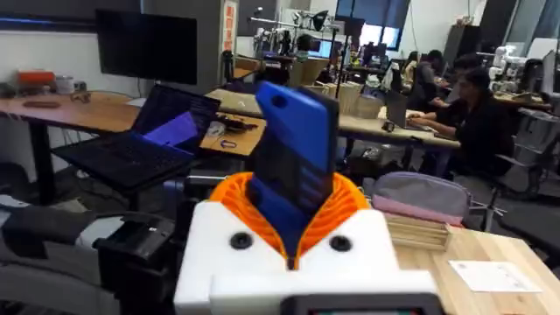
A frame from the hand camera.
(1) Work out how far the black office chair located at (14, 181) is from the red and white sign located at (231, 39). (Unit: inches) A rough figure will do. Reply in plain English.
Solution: Measured in 3D, the distance from the black office chair located at (14, 181) to the red and white sign located at (231, 39) is 80 inches.
